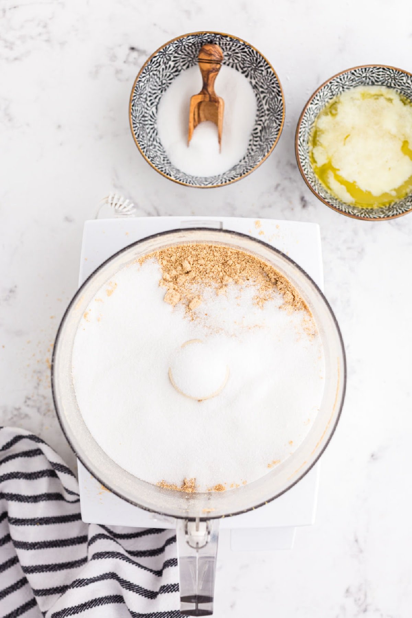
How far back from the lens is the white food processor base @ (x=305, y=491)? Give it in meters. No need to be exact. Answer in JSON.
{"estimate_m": 0.56}
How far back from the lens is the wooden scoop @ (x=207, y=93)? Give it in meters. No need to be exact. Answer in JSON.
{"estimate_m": 0.61}
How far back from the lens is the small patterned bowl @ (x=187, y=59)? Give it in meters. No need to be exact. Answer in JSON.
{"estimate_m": 0.62}
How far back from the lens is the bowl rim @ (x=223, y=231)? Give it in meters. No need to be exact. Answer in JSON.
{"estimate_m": 0.49}
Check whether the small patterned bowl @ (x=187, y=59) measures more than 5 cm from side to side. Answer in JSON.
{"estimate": true}
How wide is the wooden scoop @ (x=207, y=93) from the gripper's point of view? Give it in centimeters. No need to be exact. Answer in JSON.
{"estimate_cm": 2}
